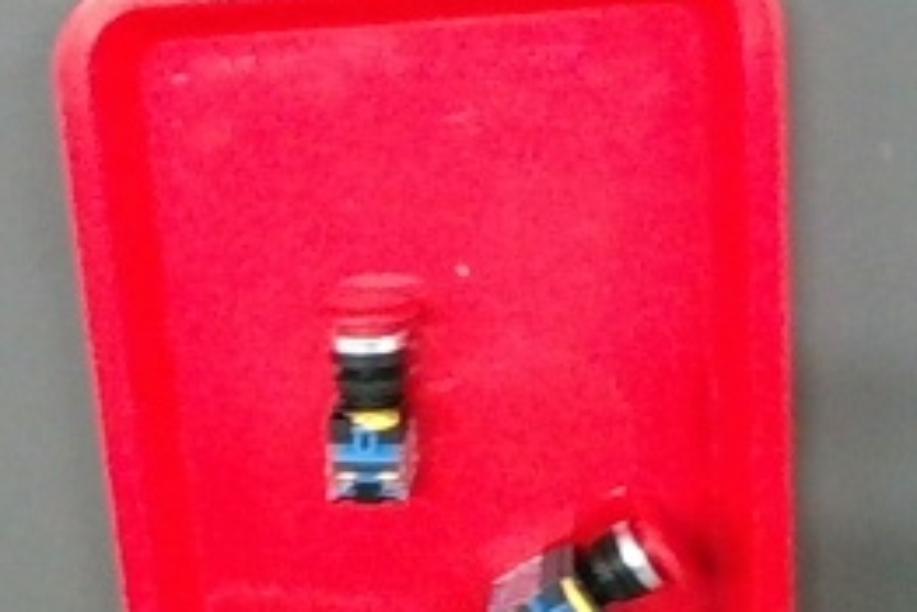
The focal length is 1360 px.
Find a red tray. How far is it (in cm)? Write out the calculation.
Location: (533, 127)
Edge pixels: (97, 377), (790, 356)
Size in pixels = √((790 − 97)² + (377 − 356)²) = 693 px
True size ≈ 26.9 cm
Depth = focal length × true size ÷ size in pixels = 1360 × 26.9 ÷ 693 = 52.8 cm
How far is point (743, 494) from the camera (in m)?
0.529
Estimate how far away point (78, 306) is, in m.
0.553
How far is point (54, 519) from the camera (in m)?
0.575
